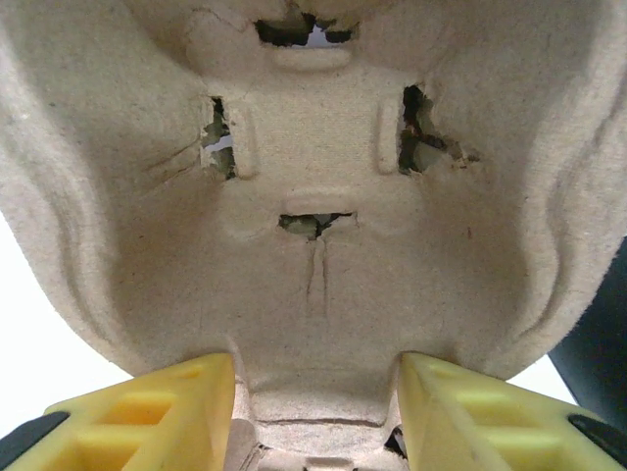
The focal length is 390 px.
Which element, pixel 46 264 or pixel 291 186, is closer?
pixel 46 264

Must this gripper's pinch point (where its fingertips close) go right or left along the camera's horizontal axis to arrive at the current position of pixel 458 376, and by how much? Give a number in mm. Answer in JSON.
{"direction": "right", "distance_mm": 28}

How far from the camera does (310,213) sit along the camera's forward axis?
0.102 metres

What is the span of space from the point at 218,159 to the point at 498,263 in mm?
69

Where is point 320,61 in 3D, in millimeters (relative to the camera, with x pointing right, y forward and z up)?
(2, 86, 39)

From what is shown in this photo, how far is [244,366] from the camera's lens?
0.283 feet

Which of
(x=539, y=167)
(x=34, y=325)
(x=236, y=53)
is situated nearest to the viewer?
(x=539, y=167)

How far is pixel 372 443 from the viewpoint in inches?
3.74

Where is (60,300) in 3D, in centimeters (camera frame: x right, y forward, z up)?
(-4.8, 7.2, -1.2)

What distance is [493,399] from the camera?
71 millimetres

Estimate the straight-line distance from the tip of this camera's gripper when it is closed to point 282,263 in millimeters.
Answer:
28

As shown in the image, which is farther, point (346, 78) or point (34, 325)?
point (34, 325)

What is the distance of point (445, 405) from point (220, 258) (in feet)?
0.196

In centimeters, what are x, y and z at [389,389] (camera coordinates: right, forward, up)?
(1.8, 8.8, -3.5)

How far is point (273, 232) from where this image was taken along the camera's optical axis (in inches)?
3.98

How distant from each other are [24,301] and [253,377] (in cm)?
12.7

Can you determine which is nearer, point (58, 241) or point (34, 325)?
point (58, 241)

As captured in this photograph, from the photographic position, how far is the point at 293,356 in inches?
3.42

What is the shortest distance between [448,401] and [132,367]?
0.213 feet

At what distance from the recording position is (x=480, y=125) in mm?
73

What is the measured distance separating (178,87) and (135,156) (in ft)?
0.061

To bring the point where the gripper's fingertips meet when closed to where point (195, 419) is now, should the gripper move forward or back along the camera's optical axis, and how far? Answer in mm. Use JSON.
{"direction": "back", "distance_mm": 27}

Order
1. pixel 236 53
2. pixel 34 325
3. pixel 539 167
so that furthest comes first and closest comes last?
pixel 34 325, pixel 236 53, pixel 539 167

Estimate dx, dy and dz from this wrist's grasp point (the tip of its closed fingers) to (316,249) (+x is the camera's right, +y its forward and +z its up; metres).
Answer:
(0.000, 0.005, 0.030)

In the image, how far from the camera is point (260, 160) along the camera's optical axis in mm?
97

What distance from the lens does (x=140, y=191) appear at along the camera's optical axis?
0.252ft

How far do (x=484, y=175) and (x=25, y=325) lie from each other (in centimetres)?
18.5
